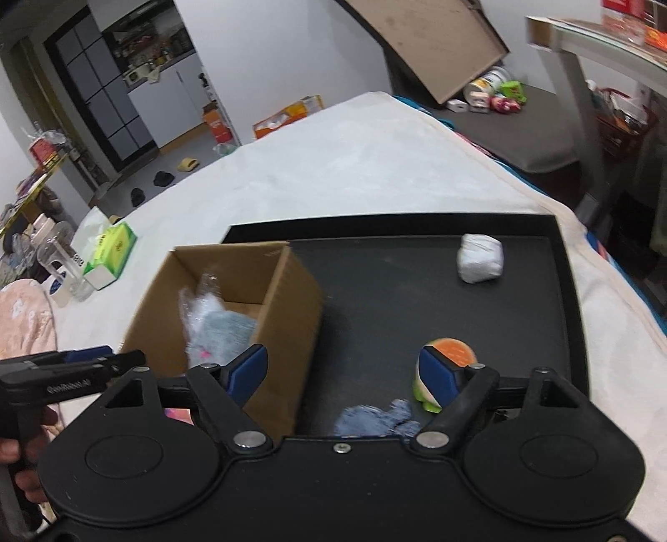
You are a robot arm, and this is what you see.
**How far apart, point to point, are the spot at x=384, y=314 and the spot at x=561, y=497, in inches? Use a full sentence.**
The estimated distance from the spot at x=561, y=497 to the spot at x=384, y=314 is 10.8 inches.

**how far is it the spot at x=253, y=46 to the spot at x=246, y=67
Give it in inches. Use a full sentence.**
From the spot at x=253, y=46 to the spot at x=246, y=67 it is 4.6 inches.

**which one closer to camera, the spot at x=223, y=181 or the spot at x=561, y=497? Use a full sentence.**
Between the spot at x=223, y=181 and the spot at x=561, y=497, the one more in the foreground is the spot at x=561, y=497.

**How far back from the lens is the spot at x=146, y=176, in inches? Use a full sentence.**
The spot at x=146, y=176 has a depth from the camera of 84.8 inches.

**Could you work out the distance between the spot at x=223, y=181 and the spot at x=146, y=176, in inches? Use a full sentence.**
Measured in 3D, the distance from the spot at x=223, y=181 to the spot at x=146, y=176 is 85.4 inches.

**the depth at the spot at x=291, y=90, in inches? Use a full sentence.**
The estimated depth of the spot at x=291, y=90 from the camera is 55.2 inches.

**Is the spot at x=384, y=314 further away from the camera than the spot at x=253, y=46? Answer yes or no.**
No

